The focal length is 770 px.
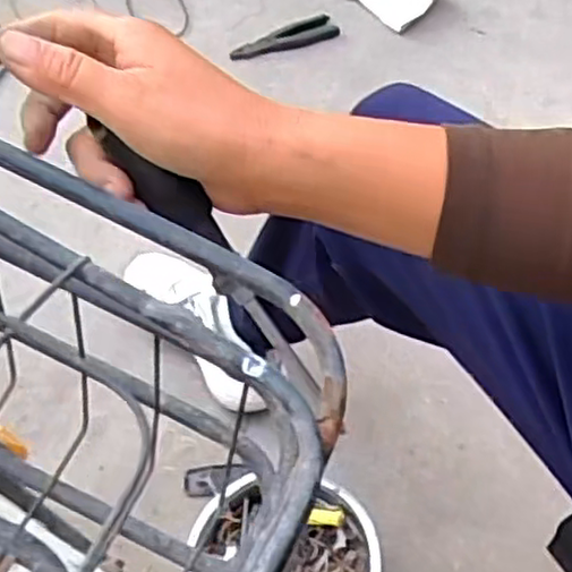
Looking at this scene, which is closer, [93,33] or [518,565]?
[93,33]

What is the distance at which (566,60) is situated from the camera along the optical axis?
4.041 feet

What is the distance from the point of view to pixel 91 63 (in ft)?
1.051

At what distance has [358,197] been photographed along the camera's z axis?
33.9 centimetres

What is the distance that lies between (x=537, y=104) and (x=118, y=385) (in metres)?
1.042

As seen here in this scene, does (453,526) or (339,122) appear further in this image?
(453,526)

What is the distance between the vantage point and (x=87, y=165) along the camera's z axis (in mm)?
353

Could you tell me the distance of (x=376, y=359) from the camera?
3.016ft

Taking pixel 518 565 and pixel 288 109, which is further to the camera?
pixel 518 565

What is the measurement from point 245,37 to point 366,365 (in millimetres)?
586

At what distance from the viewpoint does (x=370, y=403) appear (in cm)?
89.5

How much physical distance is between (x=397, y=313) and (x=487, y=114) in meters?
0.752

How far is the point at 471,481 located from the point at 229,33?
30.91 inches

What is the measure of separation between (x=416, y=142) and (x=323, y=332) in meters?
0.111

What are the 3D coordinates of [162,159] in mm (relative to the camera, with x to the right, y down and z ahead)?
(-52, -54, 331)

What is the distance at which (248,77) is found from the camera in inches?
47.21

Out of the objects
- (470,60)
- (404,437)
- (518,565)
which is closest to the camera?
(518,565)

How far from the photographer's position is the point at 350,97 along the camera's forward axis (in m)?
1.180

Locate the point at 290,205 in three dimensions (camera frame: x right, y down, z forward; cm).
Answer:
(0.2, -3.6, 34.6)

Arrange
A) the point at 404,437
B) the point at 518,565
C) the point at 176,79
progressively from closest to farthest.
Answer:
the point at 176,79
the point at 518,565
the point at 404,437

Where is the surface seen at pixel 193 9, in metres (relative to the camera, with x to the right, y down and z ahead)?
(-0.148, -0.444, 1.242)

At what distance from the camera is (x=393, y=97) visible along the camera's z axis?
54.1 cm

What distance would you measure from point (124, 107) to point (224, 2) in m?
1.008
